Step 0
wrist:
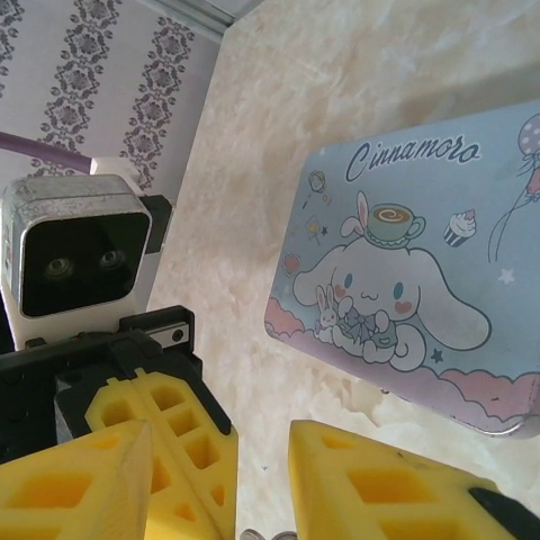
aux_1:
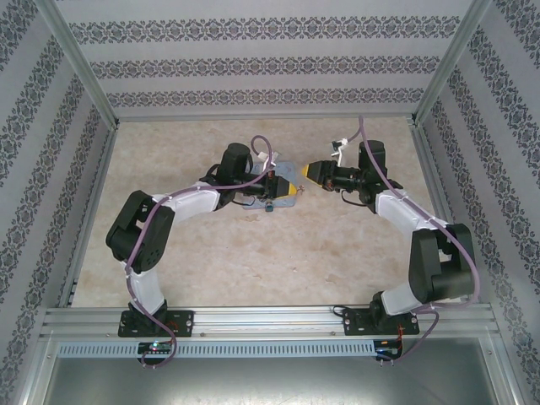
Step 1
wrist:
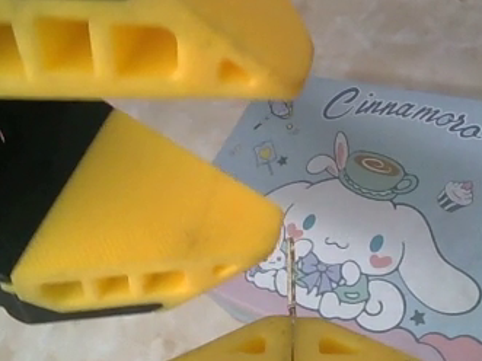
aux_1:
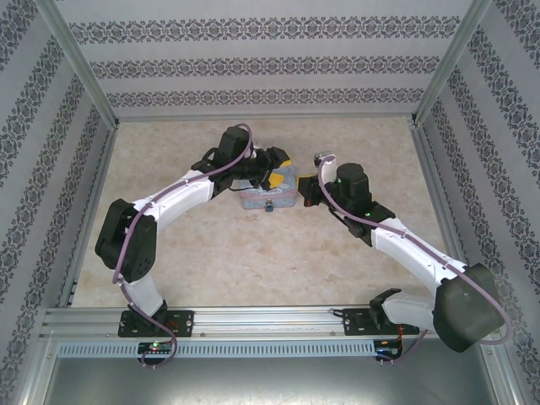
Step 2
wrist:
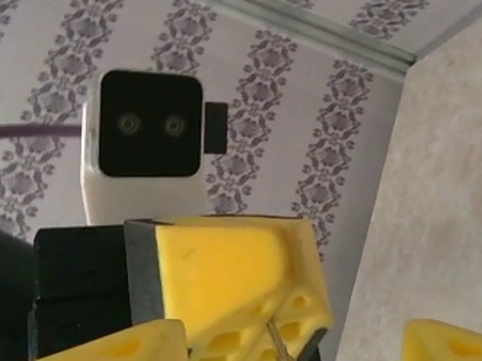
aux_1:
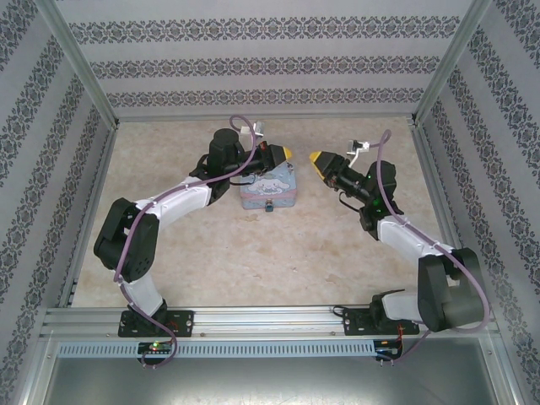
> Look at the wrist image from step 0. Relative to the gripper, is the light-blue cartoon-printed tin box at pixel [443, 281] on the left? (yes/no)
No
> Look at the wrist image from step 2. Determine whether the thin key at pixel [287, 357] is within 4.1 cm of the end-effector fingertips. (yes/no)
No
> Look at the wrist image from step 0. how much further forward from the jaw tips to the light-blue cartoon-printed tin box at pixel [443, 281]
10 cm
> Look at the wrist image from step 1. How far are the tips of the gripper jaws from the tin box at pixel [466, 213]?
16 cm
